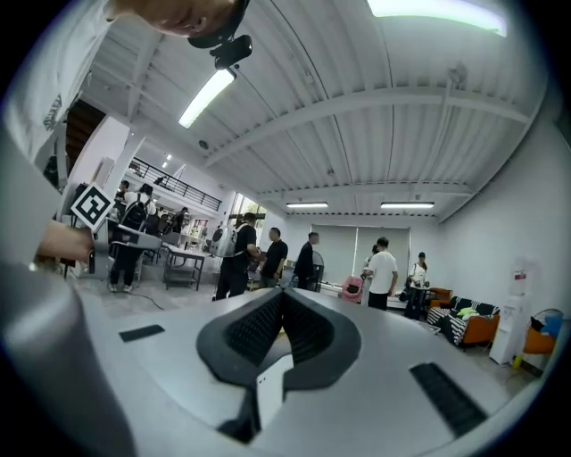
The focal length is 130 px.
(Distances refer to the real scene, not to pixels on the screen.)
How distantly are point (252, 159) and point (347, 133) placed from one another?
1.789 metres

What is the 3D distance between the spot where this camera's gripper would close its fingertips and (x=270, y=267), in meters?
2.219

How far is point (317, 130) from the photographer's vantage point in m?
1.629

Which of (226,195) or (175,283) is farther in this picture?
(226,195)

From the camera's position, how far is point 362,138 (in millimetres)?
1544

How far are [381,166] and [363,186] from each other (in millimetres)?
628

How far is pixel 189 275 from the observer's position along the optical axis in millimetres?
2495

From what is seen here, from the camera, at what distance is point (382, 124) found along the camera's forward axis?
4.039 feet

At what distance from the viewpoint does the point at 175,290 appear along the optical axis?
1.941 meters

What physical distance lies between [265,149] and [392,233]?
162.97 inches

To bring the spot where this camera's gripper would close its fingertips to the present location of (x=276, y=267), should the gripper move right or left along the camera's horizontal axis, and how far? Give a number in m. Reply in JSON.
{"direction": "left", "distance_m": 0.158}

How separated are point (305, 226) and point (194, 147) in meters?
4.078

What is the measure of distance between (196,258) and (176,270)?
1.862 ft

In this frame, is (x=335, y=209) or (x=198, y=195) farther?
(x=198, y=195)

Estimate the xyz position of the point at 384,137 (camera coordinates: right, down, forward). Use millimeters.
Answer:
(1322, -1185, 1389)

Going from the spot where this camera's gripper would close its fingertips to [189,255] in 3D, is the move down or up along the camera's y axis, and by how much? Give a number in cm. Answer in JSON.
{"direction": "down", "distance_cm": 53.1}

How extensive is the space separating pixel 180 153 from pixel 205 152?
1.790ft

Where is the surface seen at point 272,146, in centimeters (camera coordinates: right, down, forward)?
(-22.7, -132.9, 210.6)

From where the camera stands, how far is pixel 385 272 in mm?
1722

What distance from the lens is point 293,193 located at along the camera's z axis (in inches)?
133.21

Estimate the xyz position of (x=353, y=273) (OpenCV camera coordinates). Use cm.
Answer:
(209.3, 150.4, 378.2)

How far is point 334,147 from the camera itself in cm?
185.2

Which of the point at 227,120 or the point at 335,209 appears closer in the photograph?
the point at 227,120

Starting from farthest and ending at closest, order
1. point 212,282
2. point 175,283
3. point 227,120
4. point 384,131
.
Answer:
point 212,282
point 175,283
point 227,120
point 384,131

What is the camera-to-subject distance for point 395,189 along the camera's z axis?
2.141m

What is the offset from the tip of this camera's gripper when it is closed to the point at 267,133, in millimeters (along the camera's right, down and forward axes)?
(-247, -1296, 1516)

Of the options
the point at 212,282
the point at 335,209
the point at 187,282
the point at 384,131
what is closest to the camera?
the point at 384,131
